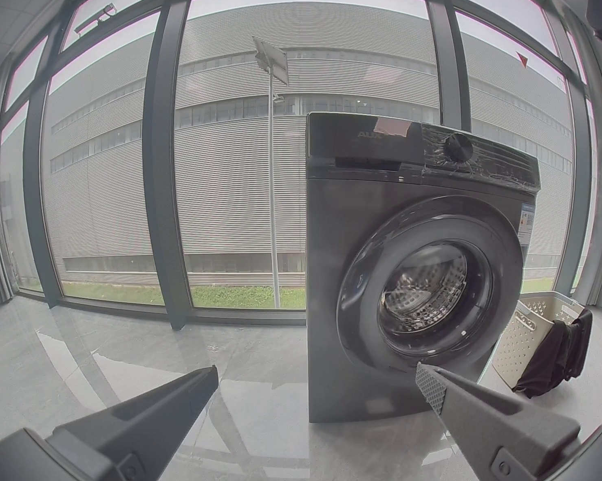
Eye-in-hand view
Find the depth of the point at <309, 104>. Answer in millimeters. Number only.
925
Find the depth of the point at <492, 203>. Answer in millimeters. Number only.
356
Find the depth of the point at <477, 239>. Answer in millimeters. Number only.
361
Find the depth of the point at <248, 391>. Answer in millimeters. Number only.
661
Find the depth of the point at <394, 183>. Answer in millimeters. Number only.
360
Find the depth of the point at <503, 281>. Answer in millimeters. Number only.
375
